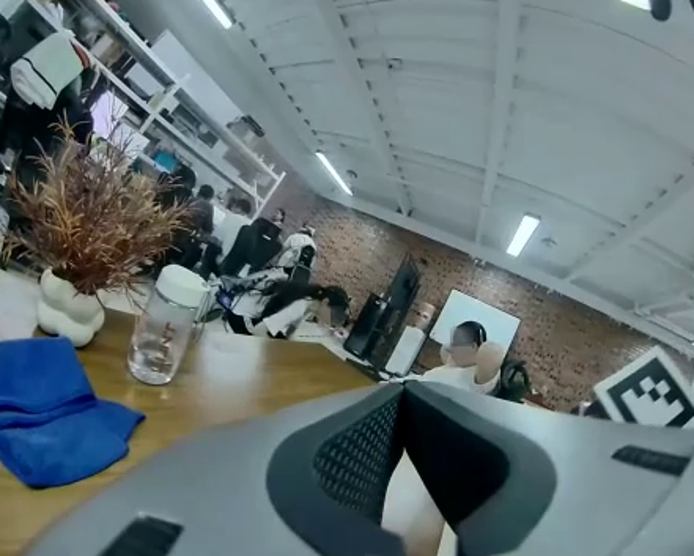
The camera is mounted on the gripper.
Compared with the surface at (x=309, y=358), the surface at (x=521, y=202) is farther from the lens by 1.56 metres.
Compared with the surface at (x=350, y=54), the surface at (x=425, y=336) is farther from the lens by 1.70 metres.
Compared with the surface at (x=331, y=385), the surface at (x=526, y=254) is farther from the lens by 2.57 metres.
